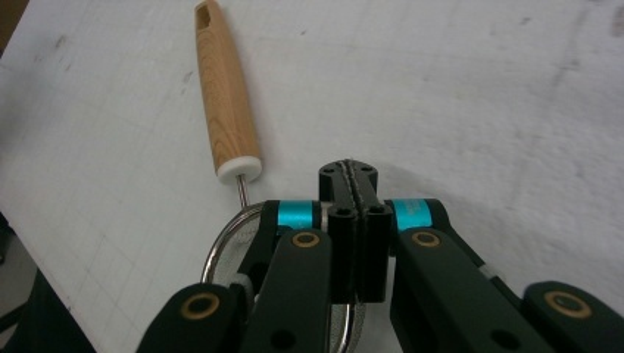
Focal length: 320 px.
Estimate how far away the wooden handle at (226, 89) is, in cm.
15.6
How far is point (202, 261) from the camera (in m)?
0.152
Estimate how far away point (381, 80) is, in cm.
13.0
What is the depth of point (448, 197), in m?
0.106
